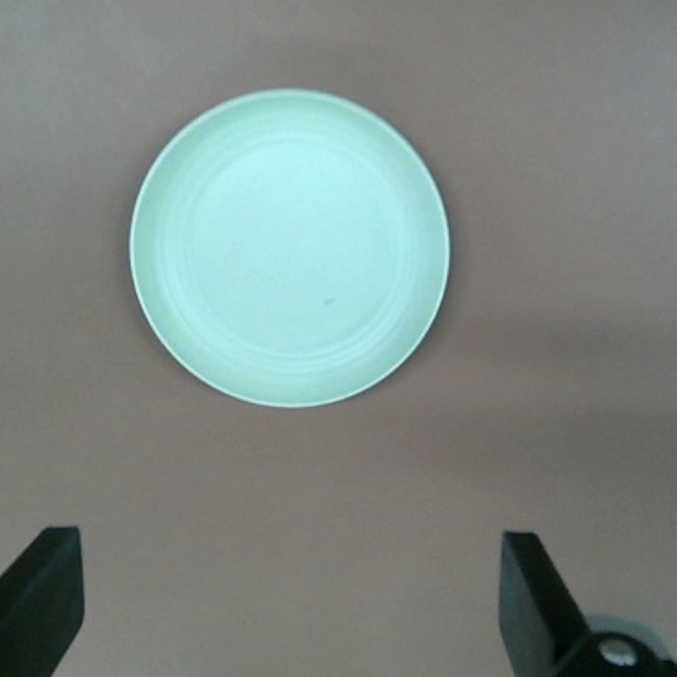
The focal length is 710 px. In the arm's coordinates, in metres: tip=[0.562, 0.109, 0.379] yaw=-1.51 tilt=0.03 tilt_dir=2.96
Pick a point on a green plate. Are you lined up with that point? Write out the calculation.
Green plate: pixel (289, 247)
Going straight down, the gripper lands at: (329, 295)
Error right in the picture ≈ -0.029 m
Error up in the picture ≈ 0.036 m
Picture right, in the arm's axes = (cos(yaw), sin(yaw)) = (cos(-1.51), sin(-1.51)) = (0.061, -0.998)
Picture up, in the arm's axes = (-sin(yaw), cos(yaw)) = (0.998, 0.061)
Move = error right × picture right + error up × picture up = -0.029 × (0.061, -0.998) + 0.036 × (0.998, 0.061) = (0.034, 0.031) m
Goal = tip + move = (0.562, 0.109) + (0.034, 0.031) = (0.596, 0.140) m
Distance to move = √(0.034² + 0.031²) = 0.046 m
Lined up (within 0.02 m)? 0.046 ≥ 0.02, so no
